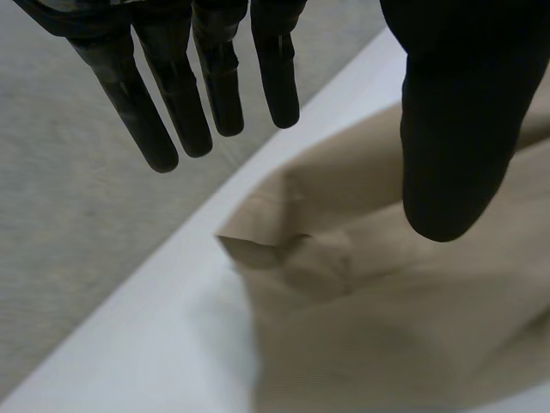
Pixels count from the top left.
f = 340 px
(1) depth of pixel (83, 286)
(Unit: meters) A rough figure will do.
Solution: 0.45
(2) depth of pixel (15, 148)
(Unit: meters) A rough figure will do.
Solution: 0.40
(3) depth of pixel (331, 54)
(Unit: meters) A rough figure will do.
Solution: 0.67
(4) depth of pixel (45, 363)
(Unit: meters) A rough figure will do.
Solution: 0.42
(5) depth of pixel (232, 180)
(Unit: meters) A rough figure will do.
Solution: 0.54
